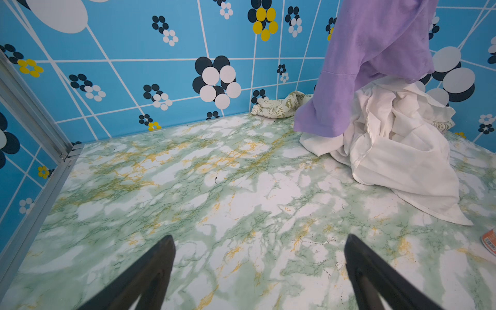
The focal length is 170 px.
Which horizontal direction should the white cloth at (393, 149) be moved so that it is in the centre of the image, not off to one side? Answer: left
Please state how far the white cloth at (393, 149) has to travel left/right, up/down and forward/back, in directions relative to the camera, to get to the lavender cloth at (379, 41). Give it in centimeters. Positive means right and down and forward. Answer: (-7.6, -17.0, -6.9)
